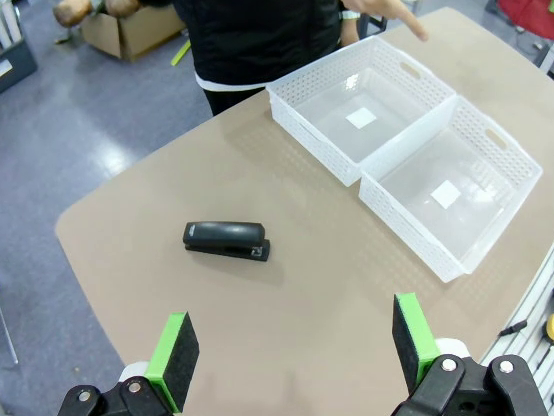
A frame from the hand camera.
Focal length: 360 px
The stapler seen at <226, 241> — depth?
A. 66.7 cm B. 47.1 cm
B.
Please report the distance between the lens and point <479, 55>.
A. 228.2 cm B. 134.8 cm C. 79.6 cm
C.
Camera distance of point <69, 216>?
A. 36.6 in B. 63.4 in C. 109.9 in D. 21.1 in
D.
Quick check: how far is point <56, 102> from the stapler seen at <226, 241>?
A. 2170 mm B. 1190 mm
A.
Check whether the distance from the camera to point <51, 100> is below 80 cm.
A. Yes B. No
B.
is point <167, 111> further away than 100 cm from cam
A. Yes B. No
A.
